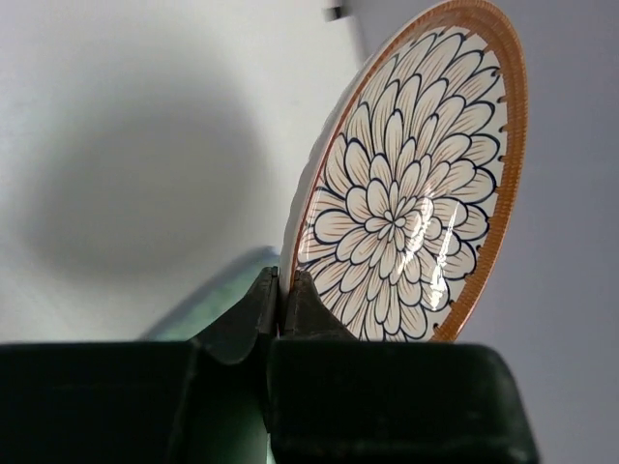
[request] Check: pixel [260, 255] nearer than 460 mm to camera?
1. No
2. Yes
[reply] 2
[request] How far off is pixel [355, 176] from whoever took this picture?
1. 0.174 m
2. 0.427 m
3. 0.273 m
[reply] 1
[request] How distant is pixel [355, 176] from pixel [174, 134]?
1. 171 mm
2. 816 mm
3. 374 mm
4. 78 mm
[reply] 1
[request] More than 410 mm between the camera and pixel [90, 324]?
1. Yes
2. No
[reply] 2
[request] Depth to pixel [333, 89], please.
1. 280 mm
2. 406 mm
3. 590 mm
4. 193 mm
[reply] 2
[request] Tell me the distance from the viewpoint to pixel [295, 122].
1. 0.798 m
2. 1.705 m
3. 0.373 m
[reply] 3
